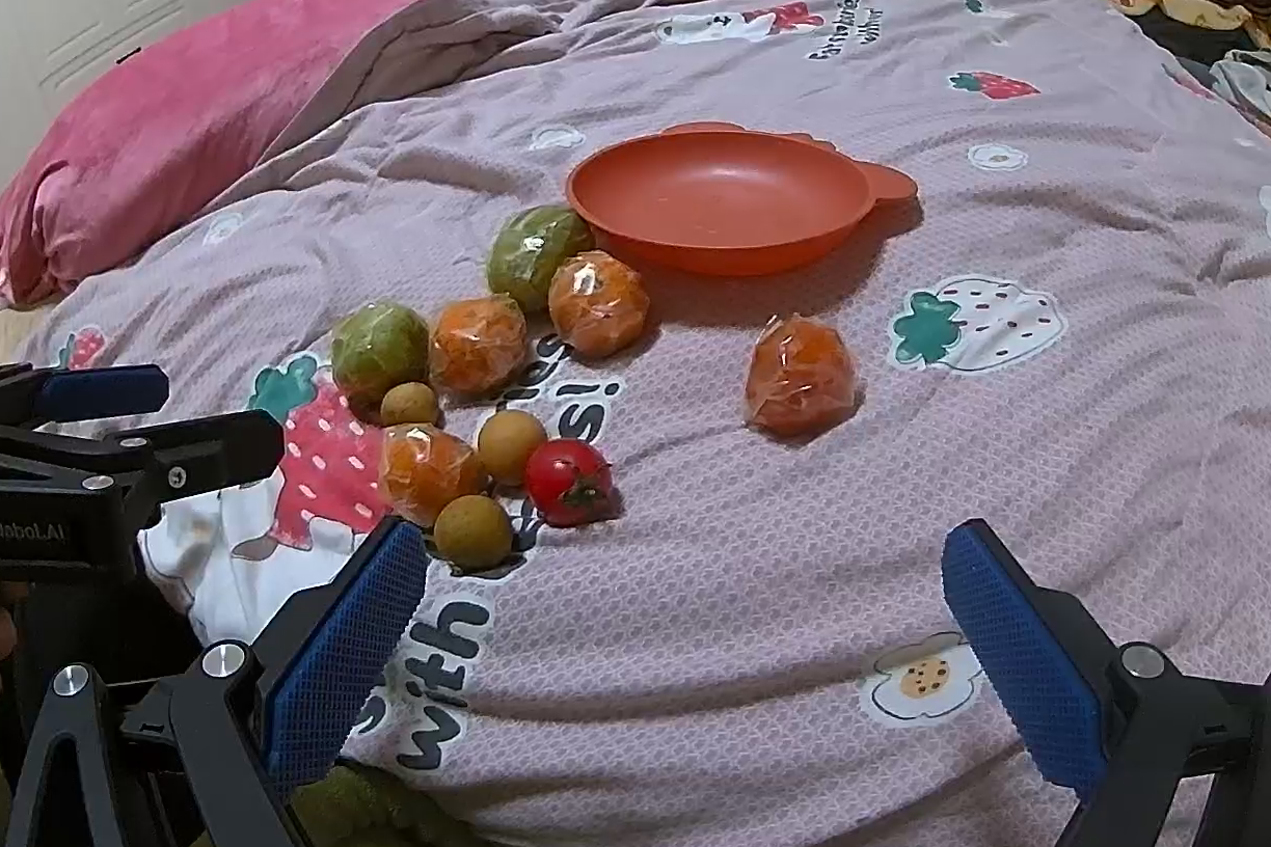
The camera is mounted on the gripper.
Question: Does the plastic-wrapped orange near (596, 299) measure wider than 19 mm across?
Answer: yes

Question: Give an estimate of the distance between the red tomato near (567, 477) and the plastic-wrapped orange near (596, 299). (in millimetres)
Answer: They're about 79 mm apart.

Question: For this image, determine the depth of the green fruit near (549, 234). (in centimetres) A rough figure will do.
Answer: I'd estimate 27 cm.

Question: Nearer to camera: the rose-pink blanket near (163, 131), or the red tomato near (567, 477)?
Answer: The red tomato, by the look of it.

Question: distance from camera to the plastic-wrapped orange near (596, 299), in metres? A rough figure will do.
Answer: Approximately 0.25 m.

